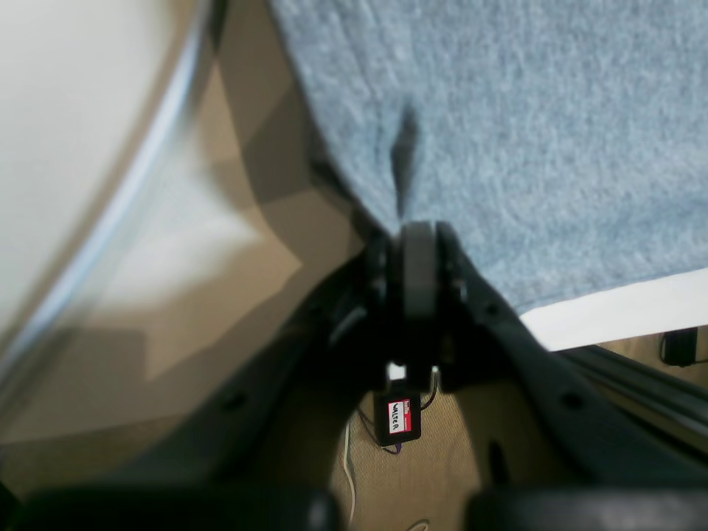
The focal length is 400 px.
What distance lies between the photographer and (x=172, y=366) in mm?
121

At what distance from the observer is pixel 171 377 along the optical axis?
12.1 cm

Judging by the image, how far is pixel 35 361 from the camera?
4.40 inches

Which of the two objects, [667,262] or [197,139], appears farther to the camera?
[667,262]

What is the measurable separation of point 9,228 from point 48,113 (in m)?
0.029

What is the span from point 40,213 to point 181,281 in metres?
0.035

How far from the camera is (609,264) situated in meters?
0.154

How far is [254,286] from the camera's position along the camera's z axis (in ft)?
0.407

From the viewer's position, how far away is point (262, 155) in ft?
0.393

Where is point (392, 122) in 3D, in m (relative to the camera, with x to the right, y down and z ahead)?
(0.012, -0.043, 0.121)

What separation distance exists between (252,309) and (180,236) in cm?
2.8

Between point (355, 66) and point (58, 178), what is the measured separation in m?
0.080

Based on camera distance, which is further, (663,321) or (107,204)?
(663,321)

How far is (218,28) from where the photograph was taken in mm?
115

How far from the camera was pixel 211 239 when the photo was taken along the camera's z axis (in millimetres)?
119

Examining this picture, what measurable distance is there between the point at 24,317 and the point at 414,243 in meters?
0.099

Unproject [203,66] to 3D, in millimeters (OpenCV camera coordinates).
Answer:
(-40, -54, 114)

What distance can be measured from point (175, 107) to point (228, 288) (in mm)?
51

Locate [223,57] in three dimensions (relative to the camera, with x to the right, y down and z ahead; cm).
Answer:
(-3.5, -5.7, 11.6)

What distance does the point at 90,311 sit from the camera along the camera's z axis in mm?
113
